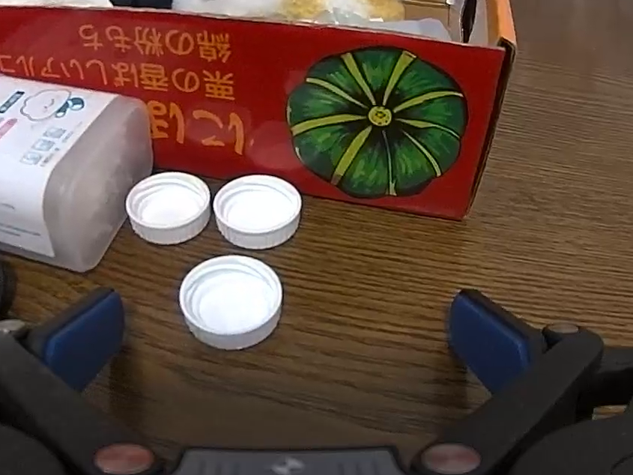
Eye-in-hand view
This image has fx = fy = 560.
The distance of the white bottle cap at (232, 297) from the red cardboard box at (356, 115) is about 7 centimeters.
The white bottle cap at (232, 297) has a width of 3 centimeters.
